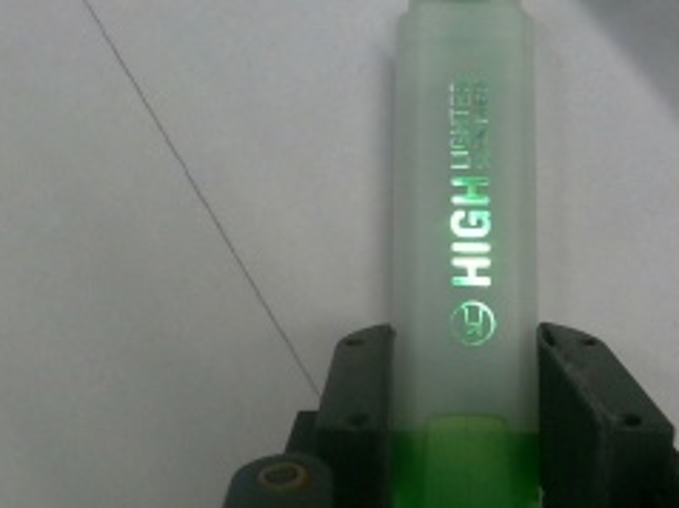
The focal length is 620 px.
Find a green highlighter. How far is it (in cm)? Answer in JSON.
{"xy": [466, 503], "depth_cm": 7.8}
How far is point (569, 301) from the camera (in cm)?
11.3
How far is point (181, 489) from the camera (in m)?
0.11
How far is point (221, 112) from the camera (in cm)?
12.1
